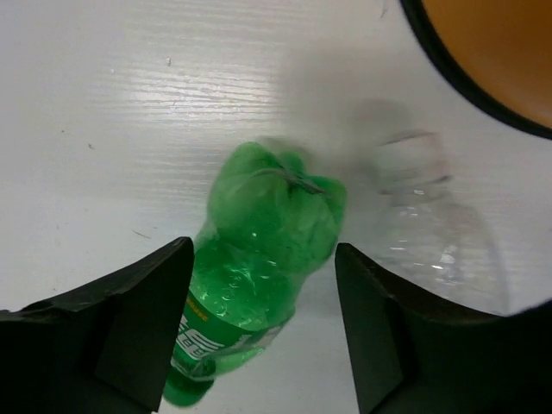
Seen from the camera, pixel [122, 116] lies at a depth of 18.3 centimeters.
The actual distance between pixel [300, 168] and pixel [259, 174] is close to 4.2 centimeters.
Relative to the camera, pixel [476, 110] sits at a depth of 17.1 centimeters.
The camera is separated from pixel [468, 21] by 14.6 centimeters.
